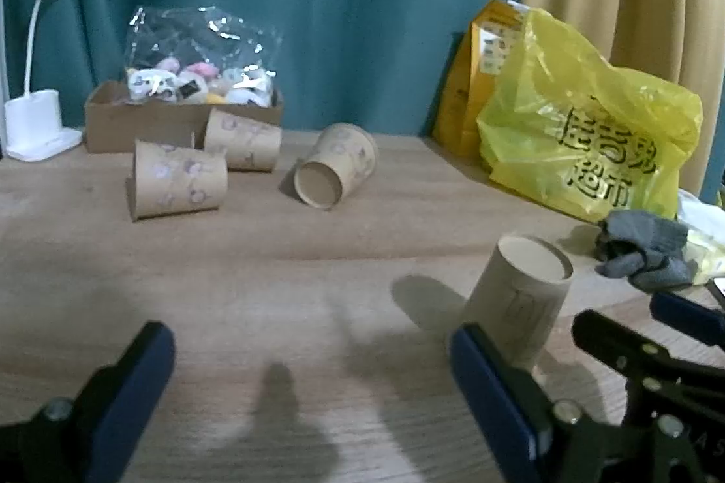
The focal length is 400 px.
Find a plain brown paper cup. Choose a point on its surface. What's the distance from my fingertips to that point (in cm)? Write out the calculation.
Where the fingertips would meet: pixel (309, 331), depth ≈ 13.1 cm
Plain brown paper cup: pixel (342, 159), depth ≈ 38.8 cm
Ahead = object depth − fingertip depth = 38.8 − 13.1 = 25.7 cm
Right of the fingertips ≈ 3.2 cm
Down from the fingertips ≈ -10.0 cm
Total distance = √(ahead² + right² + down²) = √(25.7² + 3.2² + (-10.0)²) = 27.8 cm
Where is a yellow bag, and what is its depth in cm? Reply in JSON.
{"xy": [585, 136], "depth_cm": 43.8}
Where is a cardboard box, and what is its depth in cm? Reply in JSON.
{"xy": [117, 124], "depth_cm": 45.0}
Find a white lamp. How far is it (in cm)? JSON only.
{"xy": [37, 136], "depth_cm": 45.0}
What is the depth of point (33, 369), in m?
0.188
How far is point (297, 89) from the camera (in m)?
0.615
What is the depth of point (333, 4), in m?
0.550
